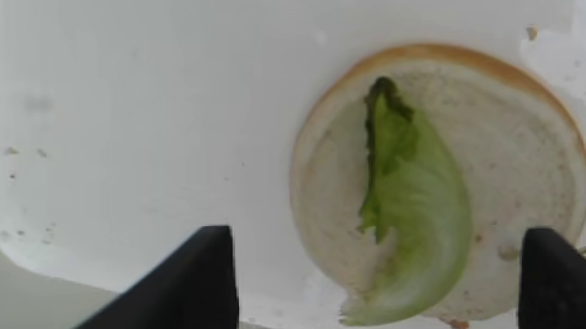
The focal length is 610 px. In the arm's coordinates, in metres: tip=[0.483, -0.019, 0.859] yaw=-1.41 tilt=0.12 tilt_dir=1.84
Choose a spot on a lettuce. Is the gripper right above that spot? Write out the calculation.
Lettuce: pixel (415, 215)
Spot straight below the gripper: (403, 133)
Error right in the picture ≈ 0.005 m
Error up in the picture ≈ -0.027 m
Picture right, in the arm's axes = (cos(yaw), sin(yaw)) = (cos(-1.41), sin(-1.41)) = (0.160, -0.987)
Picture up, in the arm's axes = (-sin(yaw), cos(yaw)) = (0.987, 0.160)
Move = error right × picture right + error up × picture up = 0.005 × (0.160, -0.987) + (-0.027) × (0.987, 0.160) = (-0.026, -0.009) m
Goal = tip + move = (0.483, -0.019) + (-0.026, -0.009) = (0.457, -0.028) m
Distance to move = √((-0.026)² + (-0.009)²) = 0.028 m
Lined up (within 0.02 m)? 0.028 ≥ 0.02, so no
